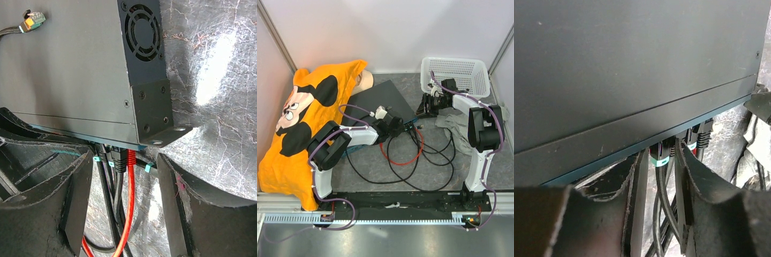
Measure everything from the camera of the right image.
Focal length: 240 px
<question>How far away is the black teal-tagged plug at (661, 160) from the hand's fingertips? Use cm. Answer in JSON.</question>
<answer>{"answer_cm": 1.1}</answer>
